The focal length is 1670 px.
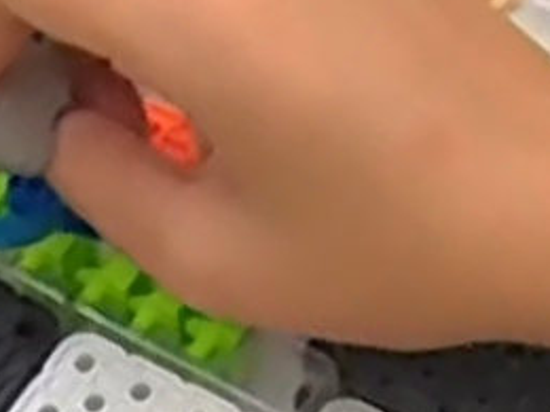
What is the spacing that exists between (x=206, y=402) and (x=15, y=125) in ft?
0.208

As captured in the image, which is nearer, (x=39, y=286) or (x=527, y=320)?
(x=527, y=320)

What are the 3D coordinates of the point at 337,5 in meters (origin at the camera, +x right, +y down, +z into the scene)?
(0.010, -0.032, 0.268)

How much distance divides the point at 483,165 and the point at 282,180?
0.033m

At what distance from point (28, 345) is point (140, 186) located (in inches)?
1.89

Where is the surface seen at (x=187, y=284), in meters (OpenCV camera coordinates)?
(-0.015, 0.014, 0.291)

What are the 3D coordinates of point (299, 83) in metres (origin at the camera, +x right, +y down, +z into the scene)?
(0.004, -0.019, 0.266)

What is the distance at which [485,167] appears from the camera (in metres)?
0.275

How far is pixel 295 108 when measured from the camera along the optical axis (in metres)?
0.267

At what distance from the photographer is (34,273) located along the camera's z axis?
33.7cm

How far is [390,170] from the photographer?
272 millimetres

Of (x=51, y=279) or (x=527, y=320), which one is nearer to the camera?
(x=527, y=320)

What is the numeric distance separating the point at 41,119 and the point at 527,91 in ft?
0.295

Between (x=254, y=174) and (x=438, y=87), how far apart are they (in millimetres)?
33

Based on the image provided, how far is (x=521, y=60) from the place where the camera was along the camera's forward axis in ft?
0.965

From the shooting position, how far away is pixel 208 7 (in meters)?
0.262

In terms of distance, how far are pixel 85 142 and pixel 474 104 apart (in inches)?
2.94

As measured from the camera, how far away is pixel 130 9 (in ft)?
0.856

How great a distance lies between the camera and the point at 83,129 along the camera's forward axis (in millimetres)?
309

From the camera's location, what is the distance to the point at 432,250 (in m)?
0.278
